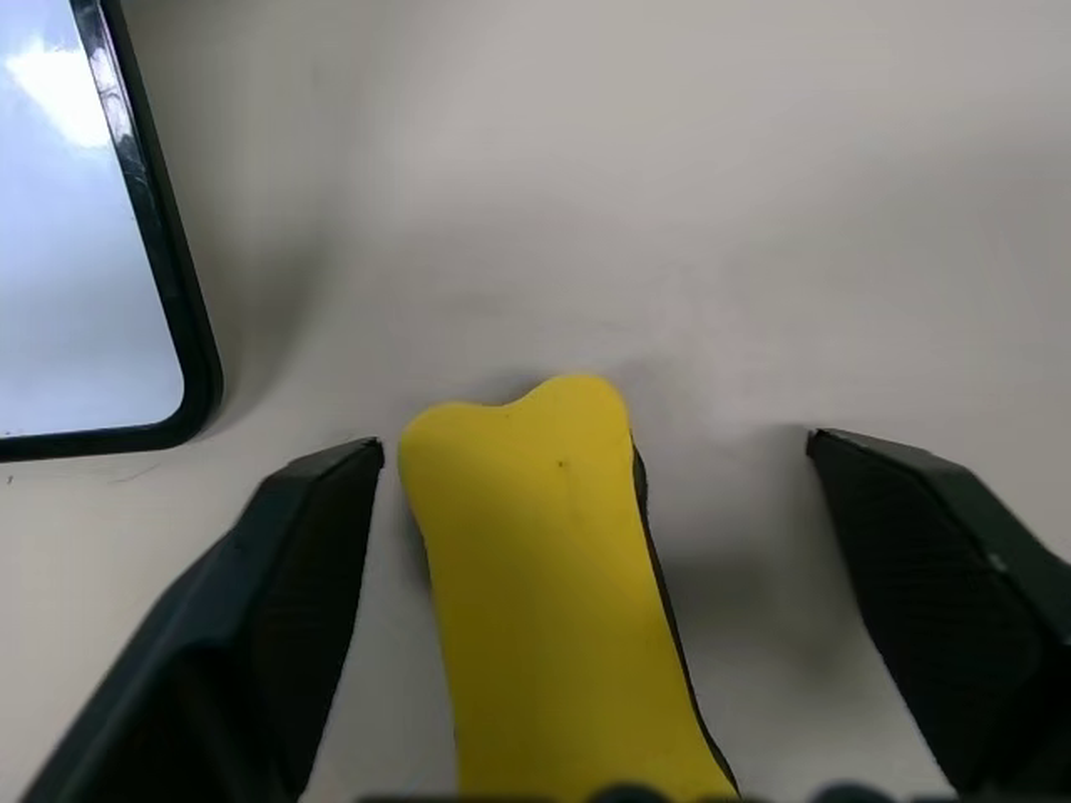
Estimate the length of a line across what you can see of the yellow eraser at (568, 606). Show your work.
Physical span: about 3.1 cm
Edges: (440, 636), (664, 584)
Apparent span = sqrt((664 - 440)^2 + (636 - 584)^2) = 230 px
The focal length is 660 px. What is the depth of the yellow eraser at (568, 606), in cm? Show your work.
Distance from the camera = focal length * physical span / apparent span = 660 * 3.1 / 230 = 8.9 cm
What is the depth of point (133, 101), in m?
0.09
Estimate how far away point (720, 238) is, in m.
0.11
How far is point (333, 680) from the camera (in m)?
0.08
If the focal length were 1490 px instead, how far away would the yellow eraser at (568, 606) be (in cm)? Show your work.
Distance from the camera = focal length * physical span / apparent span = 1490 * 3.1 / 230 = 20.1 cm
